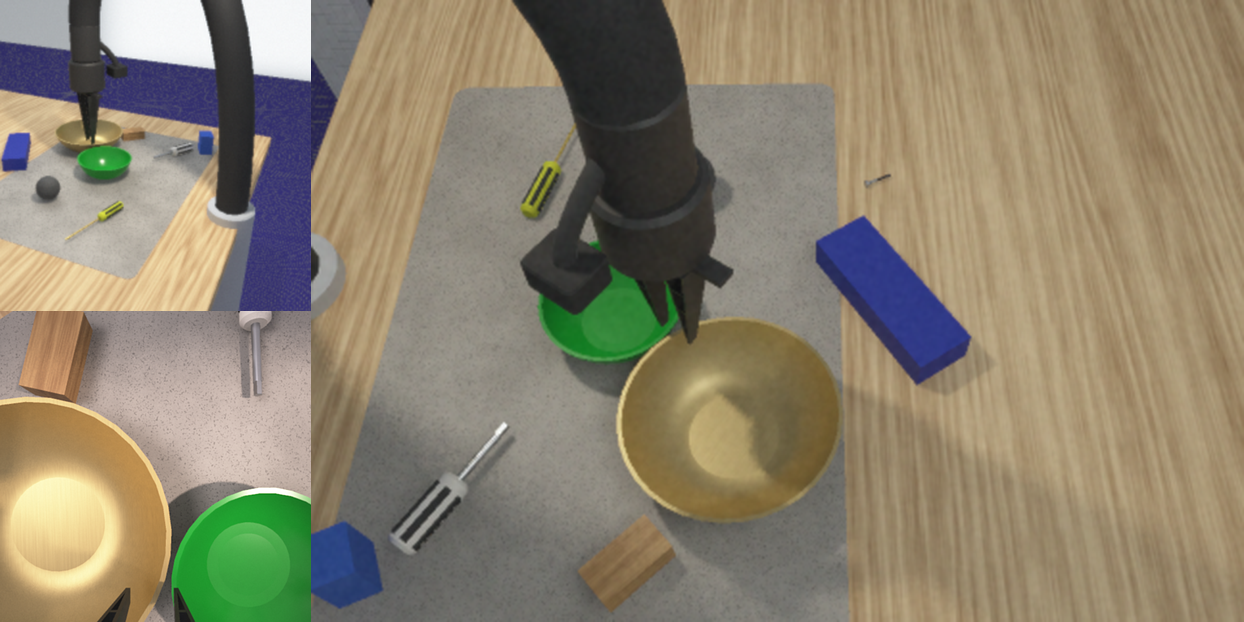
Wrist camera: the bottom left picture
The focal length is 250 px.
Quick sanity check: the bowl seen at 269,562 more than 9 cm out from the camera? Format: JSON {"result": true}
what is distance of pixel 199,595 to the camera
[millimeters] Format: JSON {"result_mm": 179}
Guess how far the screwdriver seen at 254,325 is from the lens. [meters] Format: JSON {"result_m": 0.182}
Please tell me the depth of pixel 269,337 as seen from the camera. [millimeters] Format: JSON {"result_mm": 197}
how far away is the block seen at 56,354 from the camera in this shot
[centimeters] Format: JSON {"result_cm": 17.8}
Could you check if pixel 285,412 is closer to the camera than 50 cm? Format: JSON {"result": true}
